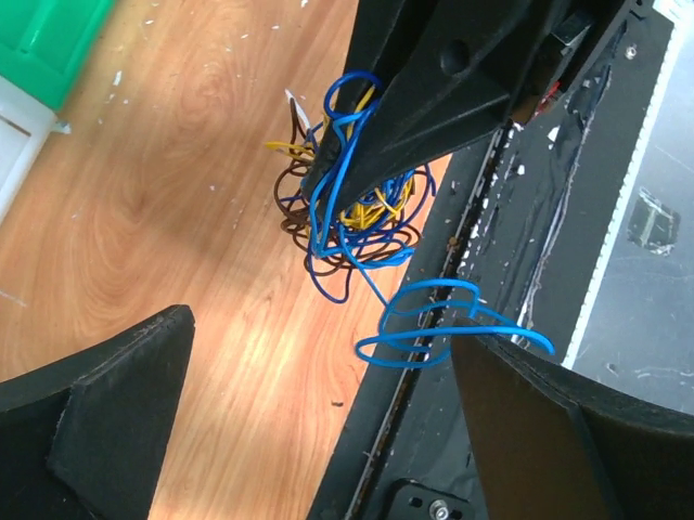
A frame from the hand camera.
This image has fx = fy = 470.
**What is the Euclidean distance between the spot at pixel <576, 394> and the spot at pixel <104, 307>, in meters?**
approximately 0.243 m

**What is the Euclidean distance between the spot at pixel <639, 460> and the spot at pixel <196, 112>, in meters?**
approximately 0.271 m

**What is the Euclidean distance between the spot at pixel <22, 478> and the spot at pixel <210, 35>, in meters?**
approximately 0.271 m

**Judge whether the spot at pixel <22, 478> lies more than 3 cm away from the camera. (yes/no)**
yes

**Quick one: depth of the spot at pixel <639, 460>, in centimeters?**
approximately 6.2 cm

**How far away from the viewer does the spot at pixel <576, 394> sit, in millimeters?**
approximately 88 mm

